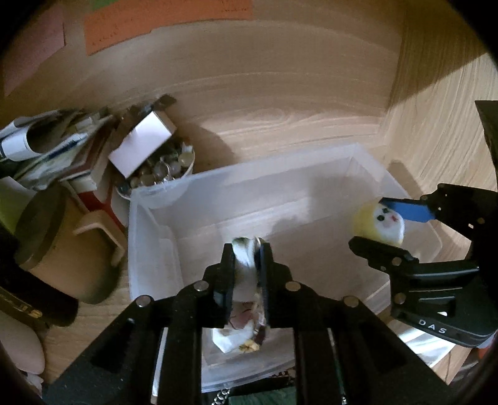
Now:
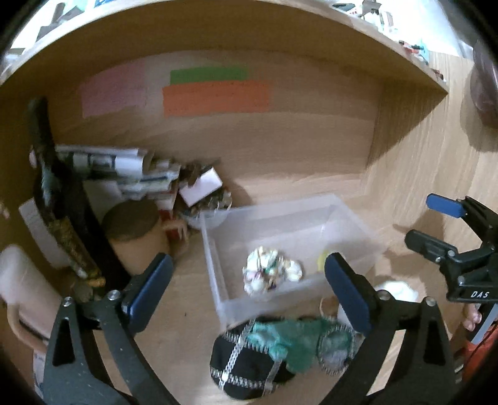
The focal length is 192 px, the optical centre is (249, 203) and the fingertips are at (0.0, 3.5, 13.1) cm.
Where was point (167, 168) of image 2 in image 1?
[89, 127]
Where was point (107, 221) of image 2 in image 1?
[17, 234]
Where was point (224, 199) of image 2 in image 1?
[181, 157]
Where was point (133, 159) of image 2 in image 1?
[17, 136]
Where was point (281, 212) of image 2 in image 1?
[276, 171]
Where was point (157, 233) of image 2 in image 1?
[67, 242]
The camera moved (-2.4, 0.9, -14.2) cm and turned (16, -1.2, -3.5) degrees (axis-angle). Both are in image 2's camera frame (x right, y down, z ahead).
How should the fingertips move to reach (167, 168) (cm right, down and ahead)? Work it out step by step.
Match in image 1: (89, 127)
Lens distortion: too large to triangulate
Depth by eye ≈ 29.7 cm
Right of the camera ≈ -13.7 cm
Down from the camera ≈ -5.9 cm
Offset = (right, down, depth) - fingertips = (-13.7, -5.9, 29.7) - (0.0, 3.5, 13.1) = (-13.7, -9.4, 16.6) cm
Between the fingers? no
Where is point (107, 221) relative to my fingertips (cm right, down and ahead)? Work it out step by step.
Match in image 1: (17, 234)
Lens distortion: too large to triangulate
Depth by eye ≈ 20.6 cm
Right of the camera ≈ -19.3 cm
Down from the camera ≈ 2.5 cm
Offset = (right, down, depth) - fingertips = (-19.3, 2.5, 20.6) - (0.0, 3.5, 13.1) = (-19.3, -1.0, 7.5) cm
Between the fingers? no
